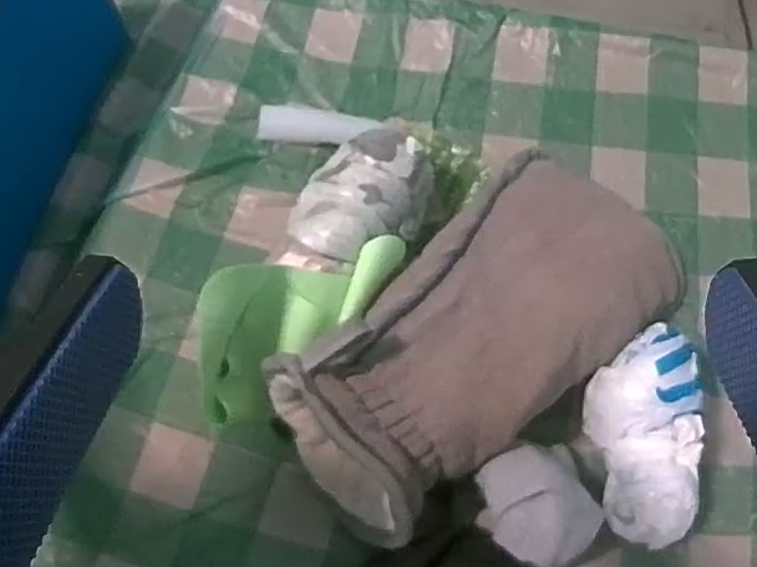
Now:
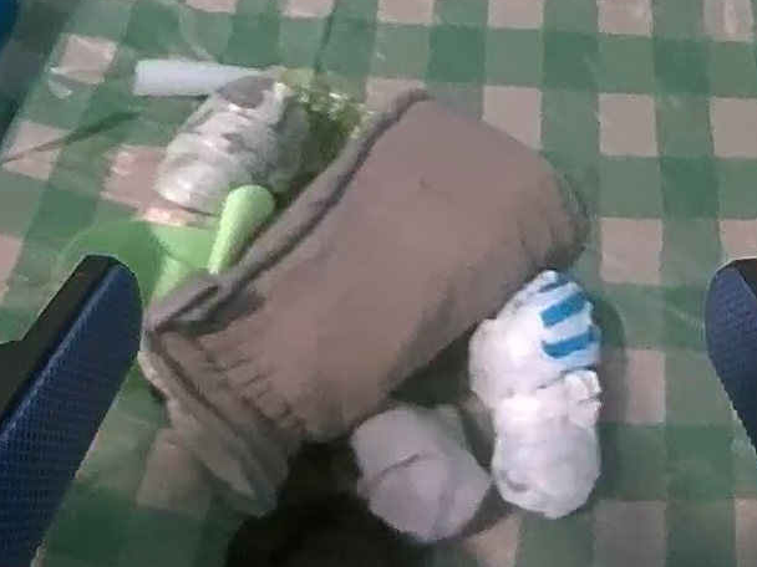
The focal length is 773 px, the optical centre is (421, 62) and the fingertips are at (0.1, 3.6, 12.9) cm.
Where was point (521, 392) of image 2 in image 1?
[633, 434]
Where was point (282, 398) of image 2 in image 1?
[426, 438]
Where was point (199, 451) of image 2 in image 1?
[330, 486]
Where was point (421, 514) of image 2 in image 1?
[541, 545]
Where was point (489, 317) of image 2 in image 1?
[605, 365]
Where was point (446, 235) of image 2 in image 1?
[569, 288]
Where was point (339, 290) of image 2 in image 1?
[474, 338]
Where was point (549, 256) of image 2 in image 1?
[657, 310]
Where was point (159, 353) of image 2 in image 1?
[315, 394]
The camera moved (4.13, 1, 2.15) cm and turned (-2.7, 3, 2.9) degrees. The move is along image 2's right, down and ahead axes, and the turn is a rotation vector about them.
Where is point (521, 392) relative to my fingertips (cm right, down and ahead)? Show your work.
In image 1: (633, 434)
Lens distortion: too large to triangulate
Depth ≈ 26.9 cm
Right of the camera ≈ 3.7 cm
Down from the camera ≈ 12.4 cm
From the fingertips = (right, down, depth) - fingertips = (3.7, 12.4, 26.9) - (0.1, 3.6, 12.9) = (3.6, 8.8, 14.0) cm
Between the fingers? no
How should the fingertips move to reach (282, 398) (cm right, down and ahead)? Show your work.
In image 1: (426, 438)
Lens distortion: too large to triangulate
Depth ≈ 23.9 cm
Right of the camera ≈ -4.7 cm
Down from the camera ≈ 11.3 cm
From the fingertips = (right, down, depth) - fingertips = (-4.7, 11.3, 23.9) - (0.1, 3.6, 12.9) = (-4.8, 7.7, 11.0) cm
Between the fingers? no
